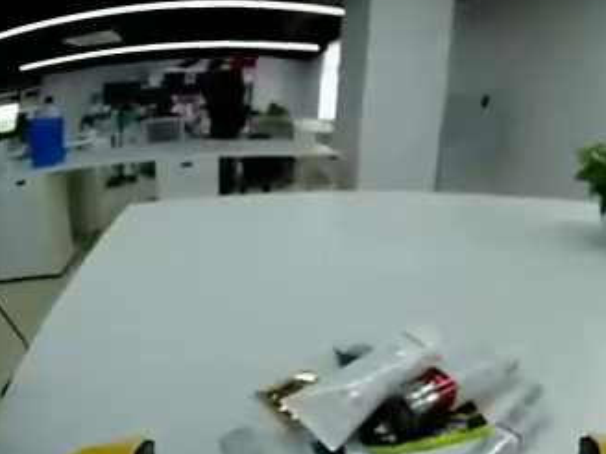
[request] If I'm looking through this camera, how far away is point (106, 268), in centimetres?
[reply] roughly 62.7 centimetres
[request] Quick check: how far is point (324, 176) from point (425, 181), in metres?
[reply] roughly 0.858 metres
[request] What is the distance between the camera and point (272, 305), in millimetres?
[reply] roughly 515 millimetres
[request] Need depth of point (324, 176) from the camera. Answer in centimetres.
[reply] roughly 299.3 centimetres
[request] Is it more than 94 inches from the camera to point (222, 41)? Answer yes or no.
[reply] yes
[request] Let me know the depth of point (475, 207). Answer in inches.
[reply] roughly 45.7 inches
